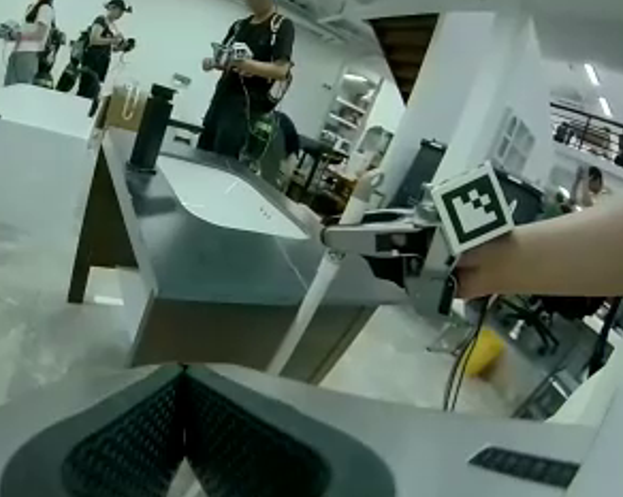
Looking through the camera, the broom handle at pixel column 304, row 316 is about 42.7 cm away.
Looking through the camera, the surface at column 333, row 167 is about 325.5 cm away.
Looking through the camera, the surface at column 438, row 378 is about 204.5 cm away.
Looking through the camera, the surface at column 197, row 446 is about 9.7 cm away.
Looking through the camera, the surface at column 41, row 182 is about 111.2 cm away.
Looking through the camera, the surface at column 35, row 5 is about 147.5 cm away.
